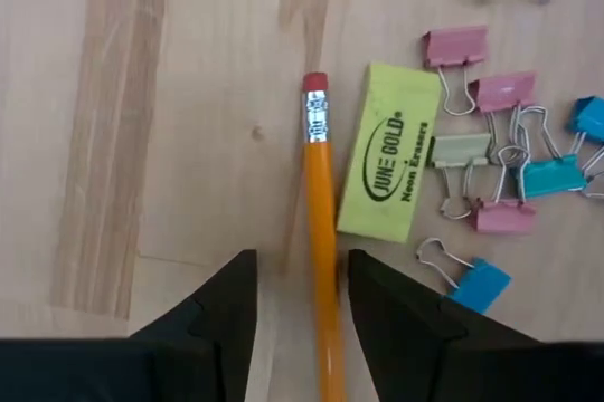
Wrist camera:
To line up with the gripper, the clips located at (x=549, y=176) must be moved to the left in this image.
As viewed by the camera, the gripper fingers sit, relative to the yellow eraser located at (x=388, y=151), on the left.
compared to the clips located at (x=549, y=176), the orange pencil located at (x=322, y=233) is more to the left in this shot.
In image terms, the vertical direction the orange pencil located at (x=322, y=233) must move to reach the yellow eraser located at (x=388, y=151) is up.
